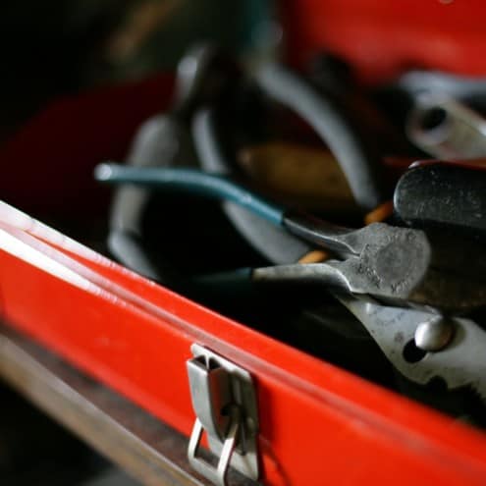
Question: How wide does the hand have to open to take the shiny metal rivet at pixel (434, 334)? Use a full sentence.
Answer: The estimated width of the shiny metal rivet at pixel (434, 334) is 1.4 cm.

Question: Let me know the depth of the shiny metal rivet at pixel (434, 334). Use a full sentence.
Answer: The distance between the lens and the shiny metal rivet at pixel (434, 334) is 37.4 cm.

